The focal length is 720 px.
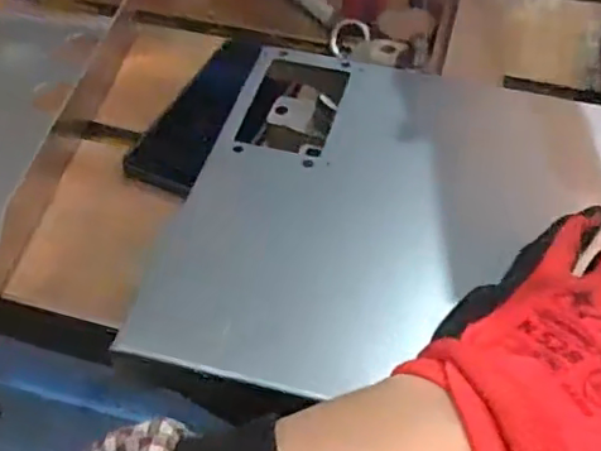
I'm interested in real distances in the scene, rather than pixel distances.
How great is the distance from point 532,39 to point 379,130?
1.059 feet

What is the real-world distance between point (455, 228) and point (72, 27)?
54.6cm

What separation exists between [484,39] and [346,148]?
20.4 cm

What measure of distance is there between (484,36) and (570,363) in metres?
0.33

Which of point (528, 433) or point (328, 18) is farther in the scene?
point (328, 18)

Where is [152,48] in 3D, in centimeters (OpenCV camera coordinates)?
(-12.9, -15.4, 61.3)

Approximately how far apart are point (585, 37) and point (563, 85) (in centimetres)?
7.2

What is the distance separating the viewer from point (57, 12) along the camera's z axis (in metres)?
0.72

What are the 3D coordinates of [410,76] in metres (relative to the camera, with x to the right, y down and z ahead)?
(0.061, -0.082, 0.390)

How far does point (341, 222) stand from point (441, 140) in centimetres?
7.0

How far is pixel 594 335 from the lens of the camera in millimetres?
239

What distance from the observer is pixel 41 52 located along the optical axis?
70.4 centimetres

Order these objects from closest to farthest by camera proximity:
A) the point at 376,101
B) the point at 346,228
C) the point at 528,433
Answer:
1. the point at 528,433
2. the point at 346,228
3. the point at 376,101

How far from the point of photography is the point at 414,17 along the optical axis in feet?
1.82

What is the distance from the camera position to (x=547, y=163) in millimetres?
356

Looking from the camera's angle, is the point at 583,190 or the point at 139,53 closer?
the point at 583,190

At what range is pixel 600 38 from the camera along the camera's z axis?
0.64 metres

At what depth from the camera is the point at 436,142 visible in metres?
0.36

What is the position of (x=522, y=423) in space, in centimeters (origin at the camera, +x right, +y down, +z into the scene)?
(6.4, 5.7, 21.2)

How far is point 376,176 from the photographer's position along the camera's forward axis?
34.8 centimetres

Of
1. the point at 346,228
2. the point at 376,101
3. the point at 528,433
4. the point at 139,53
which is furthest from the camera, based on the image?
the point at 139,53

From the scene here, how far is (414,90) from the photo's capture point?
381mm

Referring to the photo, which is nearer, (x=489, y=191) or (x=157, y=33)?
(x=489, y=191)
